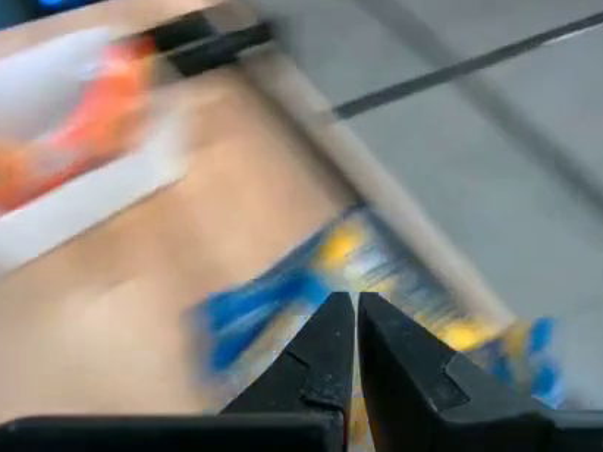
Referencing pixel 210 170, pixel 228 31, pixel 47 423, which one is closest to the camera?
pixel 47 423

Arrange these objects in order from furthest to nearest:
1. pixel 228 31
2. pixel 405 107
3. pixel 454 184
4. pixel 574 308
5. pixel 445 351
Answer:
pixel 405 107 > pixel 454 184 > pixel 574 308 > pixel 228 31 > pixel 445 351

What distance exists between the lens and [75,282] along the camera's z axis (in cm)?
35.8

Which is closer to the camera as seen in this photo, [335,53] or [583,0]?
[335,53]

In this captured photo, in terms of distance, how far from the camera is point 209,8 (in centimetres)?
53.3

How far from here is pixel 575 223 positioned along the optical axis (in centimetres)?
149.1

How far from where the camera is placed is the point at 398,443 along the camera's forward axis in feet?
0.234

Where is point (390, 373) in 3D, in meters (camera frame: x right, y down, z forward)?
(0.014, 0.023, 0.074)

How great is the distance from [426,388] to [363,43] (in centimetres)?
212.8

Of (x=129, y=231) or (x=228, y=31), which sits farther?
(x=228, y=31)

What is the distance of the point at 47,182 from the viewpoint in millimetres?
343

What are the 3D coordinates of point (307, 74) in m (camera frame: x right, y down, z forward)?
(0.025, -0.598, 1.901)

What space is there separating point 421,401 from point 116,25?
58.3 centimetres

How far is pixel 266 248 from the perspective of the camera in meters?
0.375

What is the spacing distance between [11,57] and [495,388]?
17.12 inches

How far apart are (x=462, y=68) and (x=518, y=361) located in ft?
6.384

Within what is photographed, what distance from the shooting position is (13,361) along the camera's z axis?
322 mm

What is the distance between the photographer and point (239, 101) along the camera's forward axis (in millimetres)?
473

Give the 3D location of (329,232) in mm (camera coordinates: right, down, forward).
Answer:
(16, 4, 266)

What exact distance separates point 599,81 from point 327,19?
1161 millimetres

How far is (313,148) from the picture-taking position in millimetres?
432

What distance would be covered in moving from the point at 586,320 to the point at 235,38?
126.2cm

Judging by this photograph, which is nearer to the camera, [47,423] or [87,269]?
[47,423]
